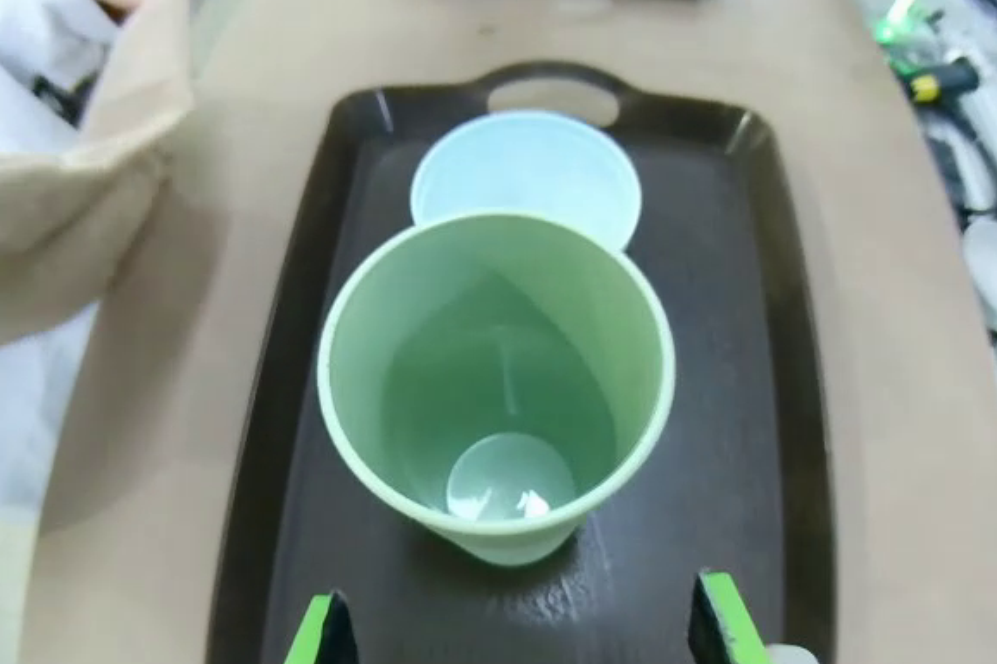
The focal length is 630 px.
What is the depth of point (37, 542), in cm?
30.8
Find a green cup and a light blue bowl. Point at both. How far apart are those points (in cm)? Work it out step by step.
Green cup: pixel (497, 350), depth ≈ 23.3 cm
Light blue bowl: pixel (539, 162), depth ≈ 31.6 cm
Gap in the image plane ≈ 11.0 cm
Depth gap = 31.6 - 23.3 = 8.3 cm
Distance = sqrt(gap in the image plane^2 + depth gap^2) = sqrt(11.0^2 + 8.3^2) = 13.8 cm
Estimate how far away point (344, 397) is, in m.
0.158
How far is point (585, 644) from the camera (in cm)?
26.9
